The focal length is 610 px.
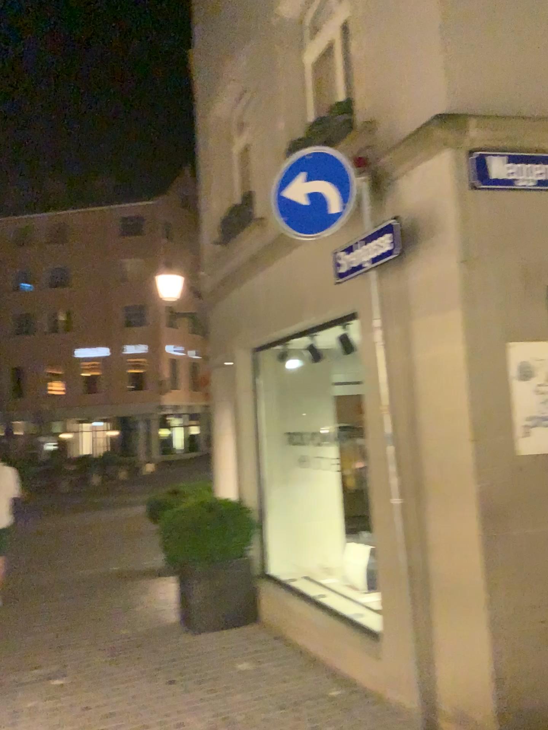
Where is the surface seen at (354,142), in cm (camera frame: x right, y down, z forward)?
(55, -146, 414)

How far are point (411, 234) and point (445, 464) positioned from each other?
1271mm

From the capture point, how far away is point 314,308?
4.74 metres

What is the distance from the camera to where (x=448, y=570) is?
10.7 ft

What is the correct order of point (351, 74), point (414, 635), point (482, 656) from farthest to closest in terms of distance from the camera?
1. point (351, 74)
2. point (414, 635)
3. point (482, 656)

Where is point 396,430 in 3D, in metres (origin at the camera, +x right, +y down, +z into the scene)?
(0.68, 0.40, 3.35)

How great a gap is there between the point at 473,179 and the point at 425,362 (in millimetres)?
992

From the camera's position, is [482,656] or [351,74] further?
[351,74]

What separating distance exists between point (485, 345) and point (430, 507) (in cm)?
96

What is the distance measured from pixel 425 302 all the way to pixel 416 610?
5.62ft

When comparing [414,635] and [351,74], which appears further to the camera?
[351,74]

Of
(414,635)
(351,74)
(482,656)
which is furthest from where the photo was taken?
(351,74)

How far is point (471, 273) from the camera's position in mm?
3121

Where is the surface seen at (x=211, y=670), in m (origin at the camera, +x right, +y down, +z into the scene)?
(-0.44, 2.24, 4.37)

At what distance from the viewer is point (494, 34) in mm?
3445

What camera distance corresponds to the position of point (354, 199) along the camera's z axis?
13.4 ft

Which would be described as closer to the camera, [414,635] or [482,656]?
[482,656]

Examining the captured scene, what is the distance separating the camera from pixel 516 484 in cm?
290

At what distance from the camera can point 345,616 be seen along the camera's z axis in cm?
445

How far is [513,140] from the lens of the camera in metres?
3.13

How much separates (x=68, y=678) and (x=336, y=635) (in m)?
1.95

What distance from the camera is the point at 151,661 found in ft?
15.1

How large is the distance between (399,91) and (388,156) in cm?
50
